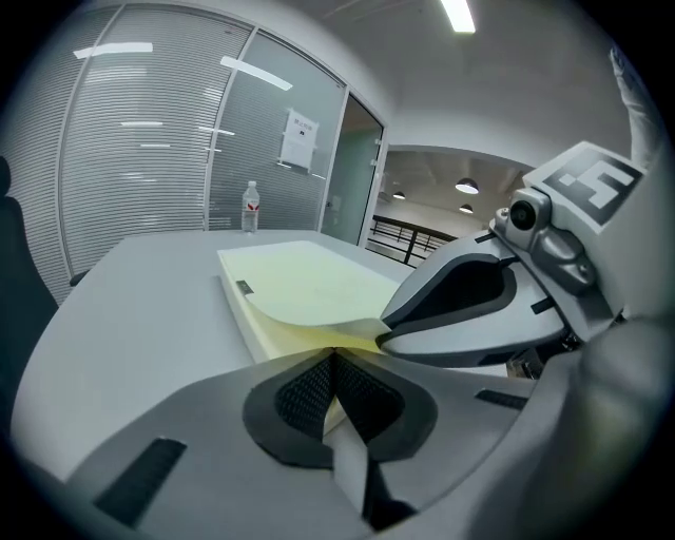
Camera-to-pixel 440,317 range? ~0.07 metres
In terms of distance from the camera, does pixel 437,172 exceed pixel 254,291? yes
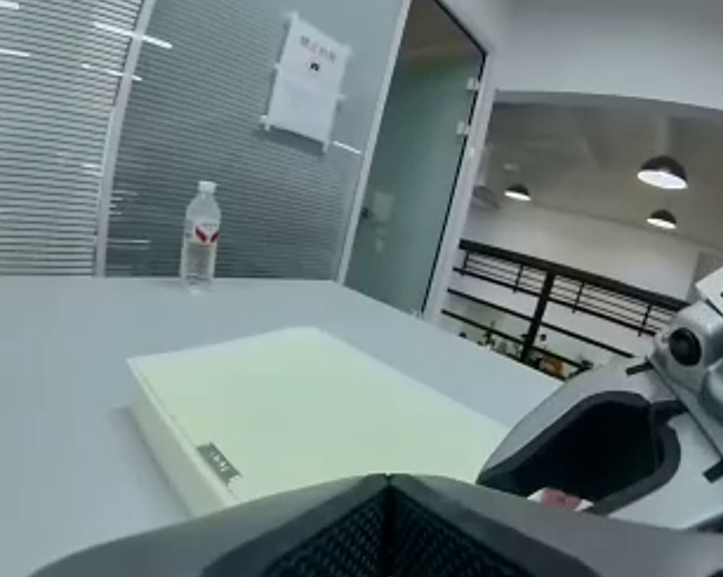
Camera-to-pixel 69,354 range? ~0.36 metres
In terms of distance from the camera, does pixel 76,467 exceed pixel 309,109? no
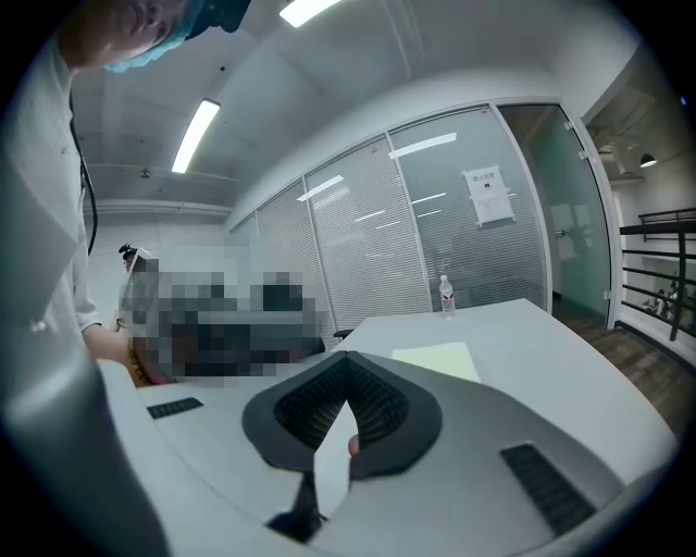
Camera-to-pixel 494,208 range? ~1.02 metres
